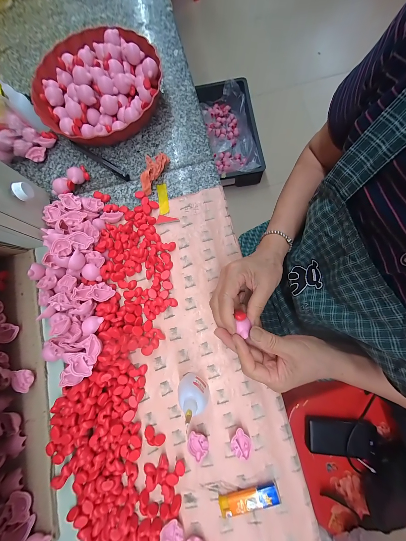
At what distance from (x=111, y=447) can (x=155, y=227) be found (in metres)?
0.341

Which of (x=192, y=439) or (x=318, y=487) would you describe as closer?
(x=192, y=439)

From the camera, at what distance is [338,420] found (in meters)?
0.498

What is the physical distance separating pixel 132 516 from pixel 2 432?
0.719 feet

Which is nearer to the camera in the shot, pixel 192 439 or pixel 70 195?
pixel 192 439

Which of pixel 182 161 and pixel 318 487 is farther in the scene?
pixel 318 487

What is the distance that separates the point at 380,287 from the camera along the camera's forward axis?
194 millimetres

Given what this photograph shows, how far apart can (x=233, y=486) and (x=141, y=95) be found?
664 mm

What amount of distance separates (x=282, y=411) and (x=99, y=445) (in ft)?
0.870

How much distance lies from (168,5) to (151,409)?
2.769ft

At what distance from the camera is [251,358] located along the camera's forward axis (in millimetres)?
249

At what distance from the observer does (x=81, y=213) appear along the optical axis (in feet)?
1.141

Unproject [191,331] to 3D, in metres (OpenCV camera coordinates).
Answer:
(-0.018, 0.097, 0.321)

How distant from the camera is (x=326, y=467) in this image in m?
0.491

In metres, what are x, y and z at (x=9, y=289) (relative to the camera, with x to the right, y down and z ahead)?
(-0.327, 0.033, 0.343)

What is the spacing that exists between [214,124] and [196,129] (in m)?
1.065

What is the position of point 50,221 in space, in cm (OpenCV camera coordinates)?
(-26.4, -8.5, 35.0)

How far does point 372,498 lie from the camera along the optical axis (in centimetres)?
44.9

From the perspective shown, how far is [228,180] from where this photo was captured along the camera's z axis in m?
1.148

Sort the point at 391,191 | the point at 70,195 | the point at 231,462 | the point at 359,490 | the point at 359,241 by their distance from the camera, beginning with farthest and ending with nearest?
the point at 359,490
the point at 70,195
the point at 231,462
the point at 359,241
the point at 391,191

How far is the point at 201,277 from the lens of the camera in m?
0.334

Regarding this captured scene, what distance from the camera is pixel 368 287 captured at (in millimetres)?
205

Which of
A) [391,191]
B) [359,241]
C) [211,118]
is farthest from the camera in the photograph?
[211,118]
